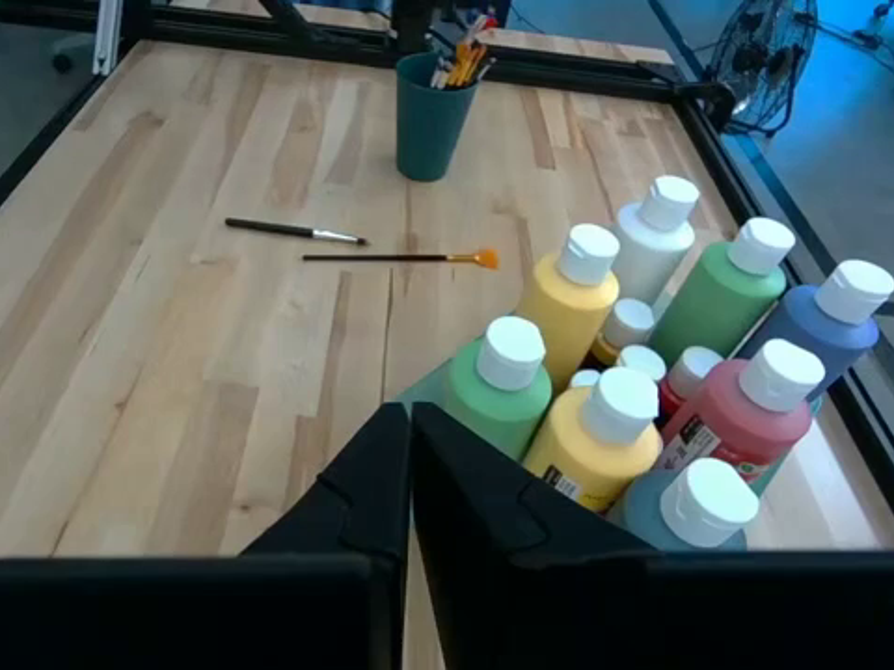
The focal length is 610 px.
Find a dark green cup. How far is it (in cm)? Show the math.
Pixel: (431, 110)
Opposite edges: (397, 117), (466, 117)
Span in the image = 466 - 397 = 69 px
Actual span: about 6.6 cm
Distance from the camera = focal length * actual span / span in the image = 610 * 6.6 / 69 = 58.3 cm
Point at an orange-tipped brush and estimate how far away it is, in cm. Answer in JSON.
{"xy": [485, 257], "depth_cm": 55.8}
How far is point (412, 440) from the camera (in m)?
0.09
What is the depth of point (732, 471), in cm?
22.7
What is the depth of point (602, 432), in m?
0.26
